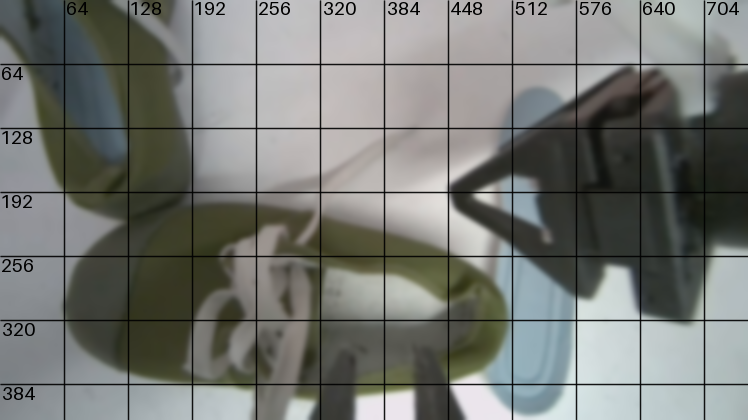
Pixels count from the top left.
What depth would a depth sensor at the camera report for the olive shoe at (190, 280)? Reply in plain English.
From where the picture was taken, the olive shoe at (190, 280) is about 20.0 centimeters away.
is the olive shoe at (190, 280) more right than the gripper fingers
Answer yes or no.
No
